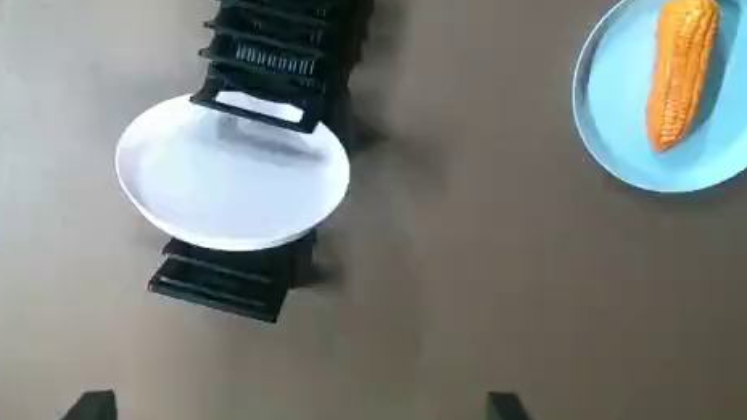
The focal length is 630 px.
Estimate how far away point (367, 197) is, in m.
0.595
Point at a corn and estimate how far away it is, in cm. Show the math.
Location: (676, 65)
Endpoints: (654, 67), (706, 73)
Size in the image = √((706 - 654)² + (73 - 67)²) = 52 px
Real size ≈ 4.0 cm
Depth = focal length × real size / size in the image = 630 × 4.0 / 52 = 48.5 cm
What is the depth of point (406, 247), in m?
0.604
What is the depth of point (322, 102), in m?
0.540
